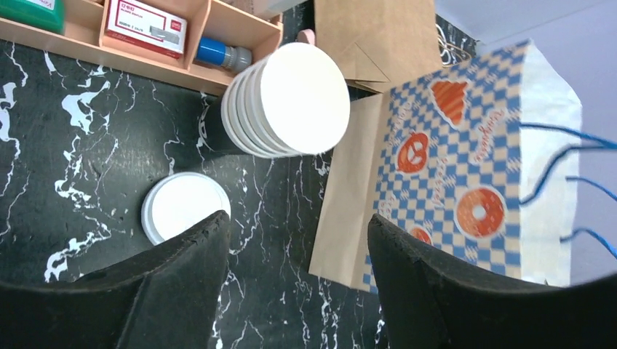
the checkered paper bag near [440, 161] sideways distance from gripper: right by 15.1 centimeters
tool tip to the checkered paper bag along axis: 14.8 centimeters
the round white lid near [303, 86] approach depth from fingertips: 12.6 centimeters
